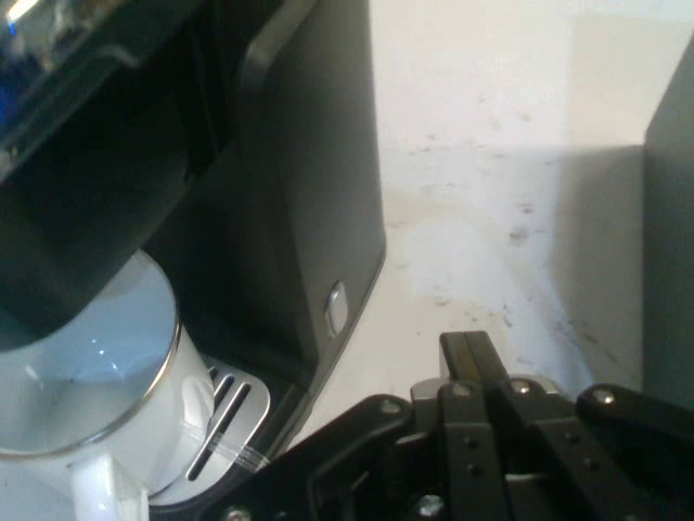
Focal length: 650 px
Q1. Between the mug at (x=93, y=373) and the spot at (x=88, y=420), what's the distance? In centimeters, please.
A1. 2.1 centimetres

Q2. More than 28 centimetres between the camera and the spot at (x=159, y=151)?
A2. no

Q3. Of the spot at (x=49, y=500) and the coffee machine at (x=292, y=206), which lies nearer to the camera?
A3. the coffee machine at (x=292, y=206)

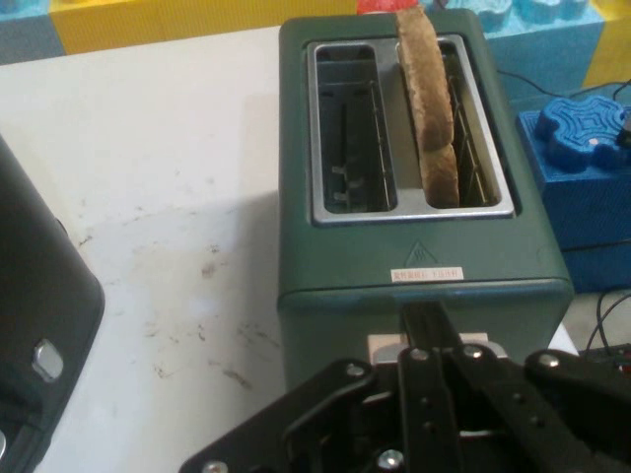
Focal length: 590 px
Q4. Between the spot at (x=116, y=92) and the spot at (x=503, y=68), what's the distance? In centimeters, please.
A4. 73.4 centimetres

Q5. More than 14 centimetres between the camera and the toast at (x=432, y=108)?
A5. yes

Q6. Of the spot at (x=503, y=68) and the spot at (x=116, y=92), which lies nearer to the camera?
A6. the spot at (x=116, y=92)

